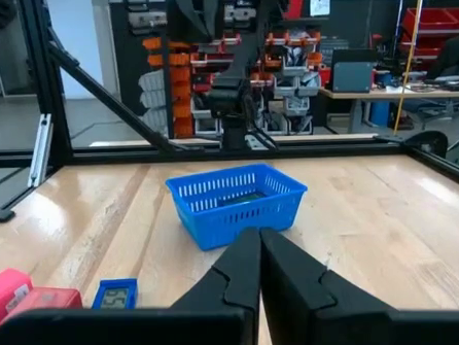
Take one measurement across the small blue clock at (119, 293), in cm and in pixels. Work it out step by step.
Real size ~ 3.5 cm
Endpoints: (97, 293), (136, 293)
Size in pixels = 136 - 97 = 39 px
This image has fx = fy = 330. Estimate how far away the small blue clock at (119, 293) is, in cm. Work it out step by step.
Distance = focal length * real size / size in pixels = 330 * 3.5 / 39 = 29.6 cm
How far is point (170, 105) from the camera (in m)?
2.428
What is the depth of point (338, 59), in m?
2.034
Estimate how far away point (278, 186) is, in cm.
45.9
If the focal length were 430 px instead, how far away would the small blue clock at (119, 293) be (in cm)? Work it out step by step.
Distance = focal length * real size / size in pixels = 430 * 3.5 / 39 = 38.6 cm
